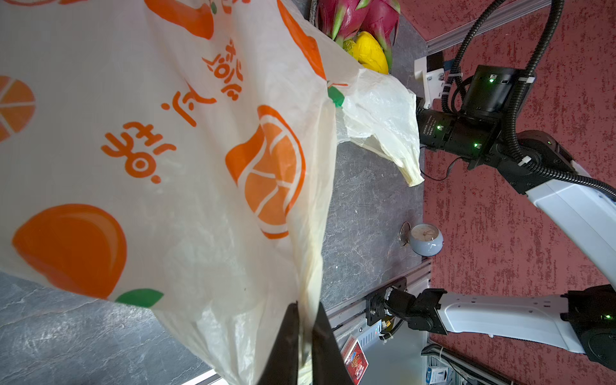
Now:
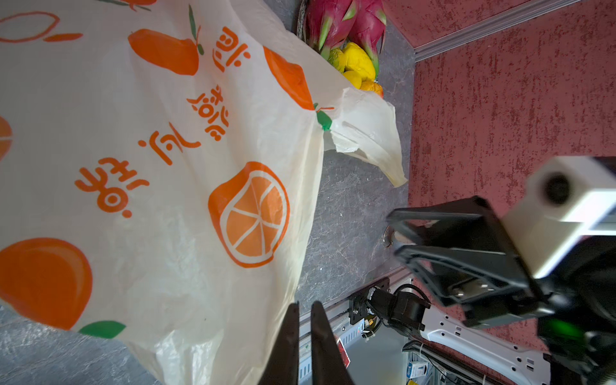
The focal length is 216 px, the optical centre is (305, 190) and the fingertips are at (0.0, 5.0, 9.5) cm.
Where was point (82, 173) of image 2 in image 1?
[108, 138]
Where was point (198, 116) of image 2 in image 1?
[214, 77]
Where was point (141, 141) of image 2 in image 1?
[164, 104]
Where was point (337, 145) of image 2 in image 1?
[350, 129]
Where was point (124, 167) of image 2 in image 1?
[150, 132]
